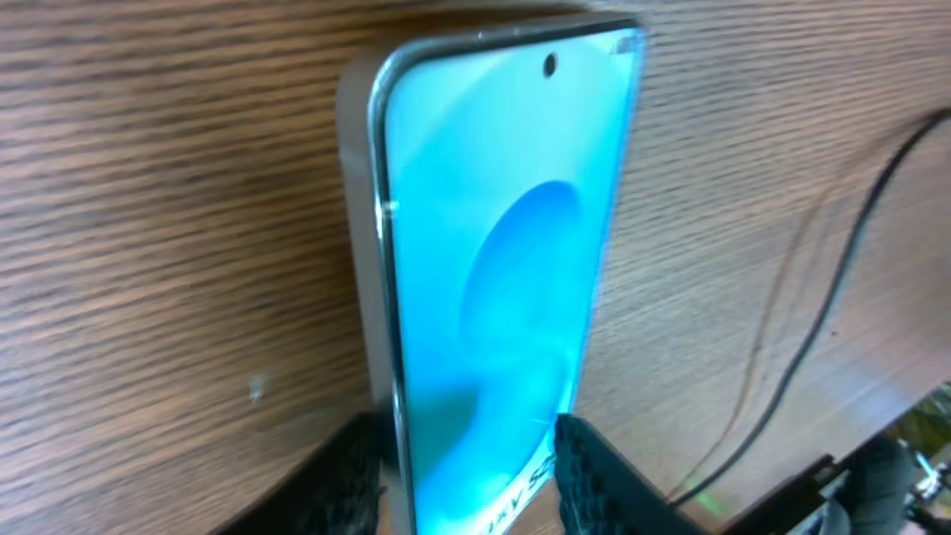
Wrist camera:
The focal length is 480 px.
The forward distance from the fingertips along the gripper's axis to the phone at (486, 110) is 1.0 cm.
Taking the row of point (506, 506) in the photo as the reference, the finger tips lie above it.
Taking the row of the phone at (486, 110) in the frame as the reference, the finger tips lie below it.
